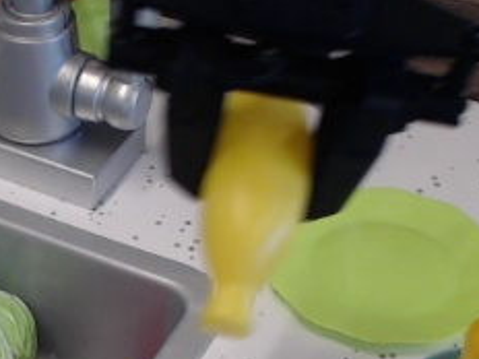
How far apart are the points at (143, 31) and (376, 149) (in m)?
0.073
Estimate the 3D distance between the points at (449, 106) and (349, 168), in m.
0.031
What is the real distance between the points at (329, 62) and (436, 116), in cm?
3.3
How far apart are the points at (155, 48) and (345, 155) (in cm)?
6.2
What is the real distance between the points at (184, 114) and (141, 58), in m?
0.020
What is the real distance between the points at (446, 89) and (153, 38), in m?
0.082
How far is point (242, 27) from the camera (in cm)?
32.9
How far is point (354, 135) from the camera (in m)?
0.347
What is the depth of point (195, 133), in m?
0.357
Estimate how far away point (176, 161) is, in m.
0.368
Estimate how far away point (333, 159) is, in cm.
35.6
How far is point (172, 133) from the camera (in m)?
0.359
